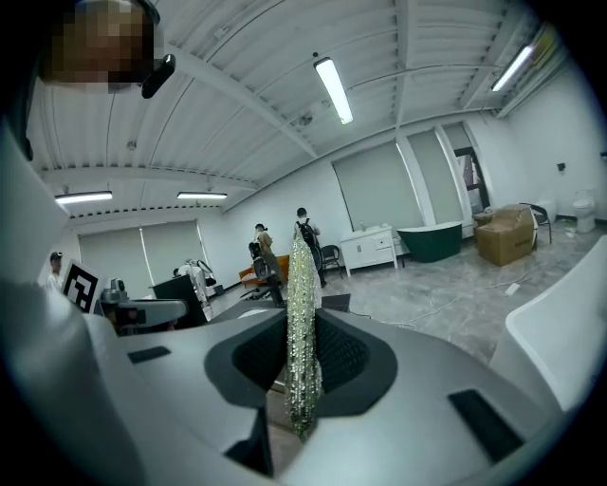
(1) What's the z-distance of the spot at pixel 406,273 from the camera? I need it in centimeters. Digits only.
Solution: 205.7
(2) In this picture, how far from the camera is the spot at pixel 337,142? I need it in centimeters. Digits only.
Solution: 281.1
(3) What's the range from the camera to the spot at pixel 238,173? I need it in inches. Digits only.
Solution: 117.4
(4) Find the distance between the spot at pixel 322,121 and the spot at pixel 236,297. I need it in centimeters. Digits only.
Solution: 432.1
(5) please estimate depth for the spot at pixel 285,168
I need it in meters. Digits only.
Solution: 3.392
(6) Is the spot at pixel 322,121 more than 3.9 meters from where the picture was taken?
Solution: No
